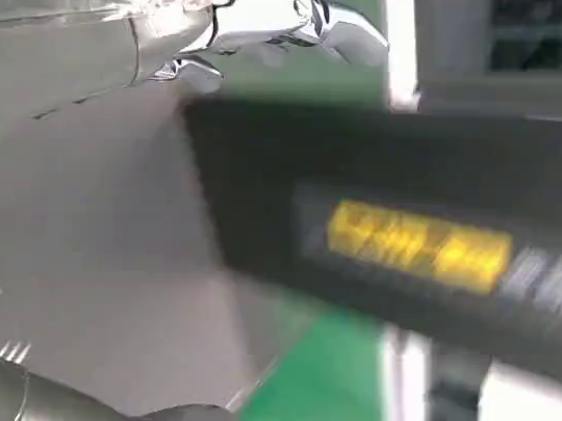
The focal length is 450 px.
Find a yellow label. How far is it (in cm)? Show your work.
Location: (441, 250)
Endpoints: (328, 228), (507, 266)
Apparent size = sqrt((507 - 328)^2 + (266 - 228)^2) = 183 px
Physical size: about 9.9 cm
Distance from the camera = focal length * physical size / apparent size = 450 * 9.9 / 183 = 24.3 cm
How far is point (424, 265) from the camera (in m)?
0.242
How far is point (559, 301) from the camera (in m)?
0.205
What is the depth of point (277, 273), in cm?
32.7
